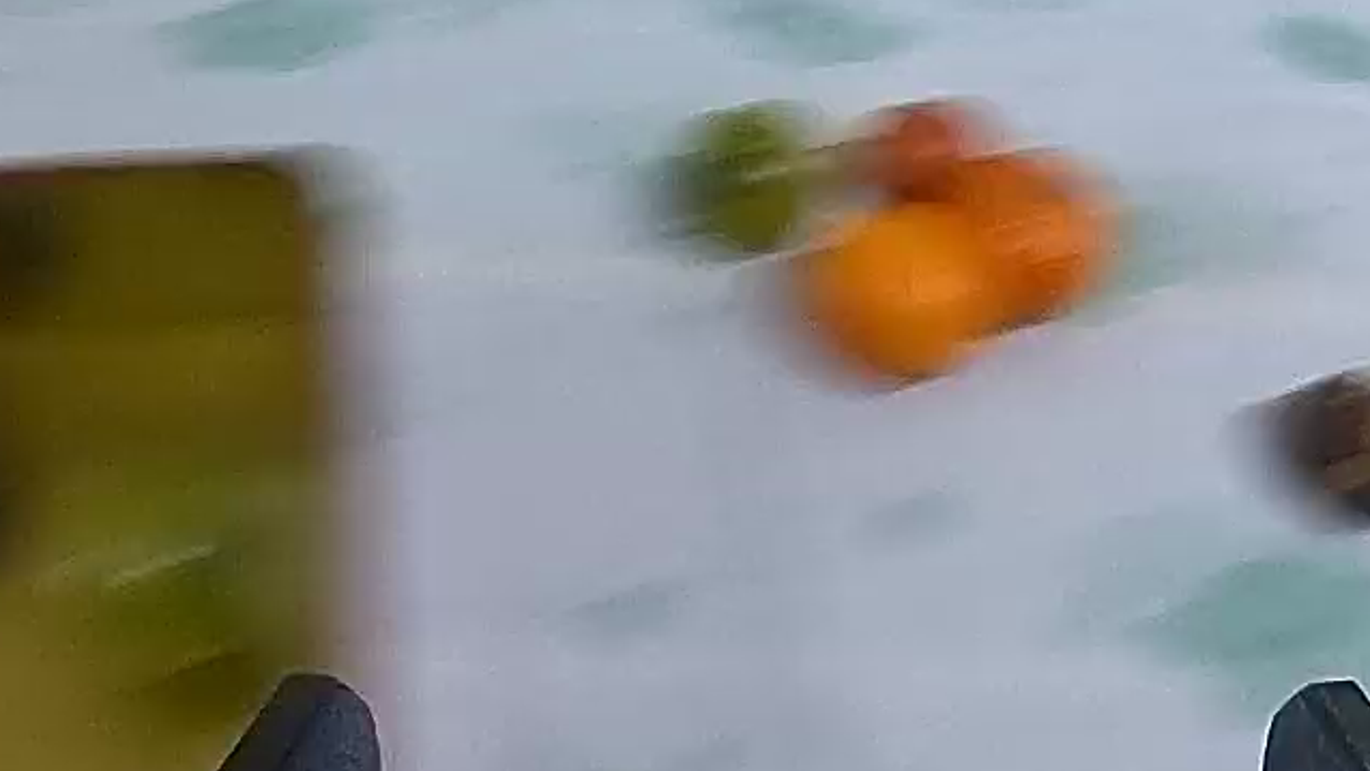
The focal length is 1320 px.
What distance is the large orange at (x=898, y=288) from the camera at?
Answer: 28 centimetres
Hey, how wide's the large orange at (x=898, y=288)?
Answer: 4 centimetres
